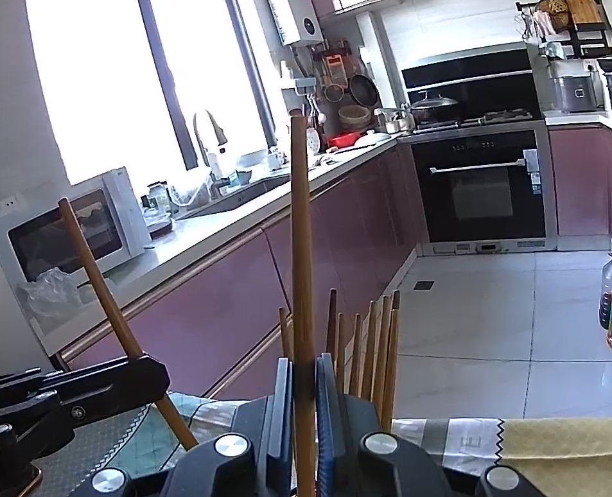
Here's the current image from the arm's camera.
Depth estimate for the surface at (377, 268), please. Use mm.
~1866 millimetres
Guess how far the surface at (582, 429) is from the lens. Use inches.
~9.8 inches
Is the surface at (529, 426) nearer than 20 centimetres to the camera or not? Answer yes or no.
No
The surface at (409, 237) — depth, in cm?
~226.8 centimetres
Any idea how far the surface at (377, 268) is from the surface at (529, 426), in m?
~1.598 metres
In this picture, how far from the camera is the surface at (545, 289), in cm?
~163.1 centimetres
